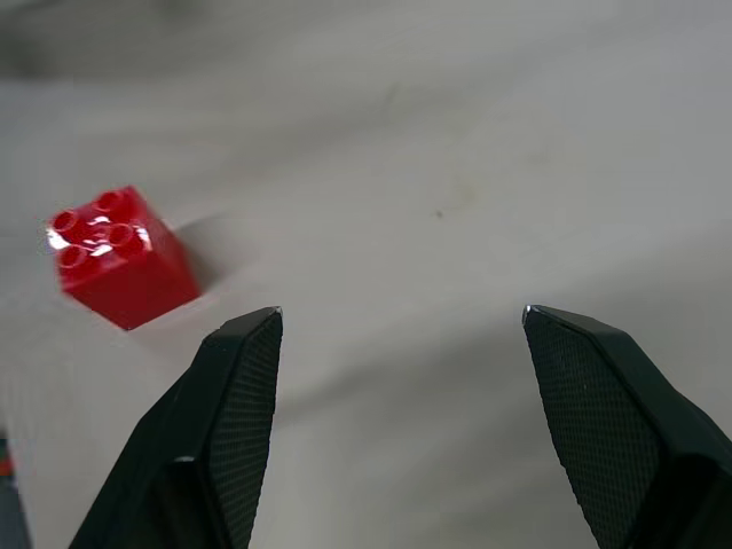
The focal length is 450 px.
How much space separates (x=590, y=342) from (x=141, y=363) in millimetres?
149

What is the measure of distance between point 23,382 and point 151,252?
0.239 ft

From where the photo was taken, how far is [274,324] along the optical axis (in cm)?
9.4

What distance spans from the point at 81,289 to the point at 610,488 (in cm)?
15.0

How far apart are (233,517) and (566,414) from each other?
0.197 ft

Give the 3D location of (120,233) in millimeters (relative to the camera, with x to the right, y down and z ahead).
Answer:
(-81, -14, 148)

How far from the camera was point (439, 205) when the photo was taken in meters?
0.190

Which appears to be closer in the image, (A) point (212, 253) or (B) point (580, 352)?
(B) point (580, 352)

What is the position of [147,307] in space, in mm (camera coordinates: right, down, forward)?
(-80, 12, 164)

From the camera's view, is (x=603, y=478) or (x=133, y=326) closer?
(x=603, y=478)

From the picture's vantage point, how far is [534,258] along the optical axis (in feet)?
0.575

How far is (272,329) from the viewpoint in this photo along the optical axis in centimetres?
9.2

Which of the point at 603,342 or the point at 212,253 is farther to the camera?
the point at 212,253

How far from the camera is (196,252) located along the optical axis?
0.183 metres

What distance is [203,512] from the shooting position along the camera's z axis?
2.40 inches

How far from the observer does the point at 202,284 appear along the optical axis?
17.7 centimetres

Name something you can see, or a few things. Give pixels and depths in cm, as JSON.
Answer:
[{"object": "red cube", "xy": [116, 257], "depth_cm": 14.4}]

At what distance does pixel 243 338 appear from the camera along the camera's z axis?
0.253ft
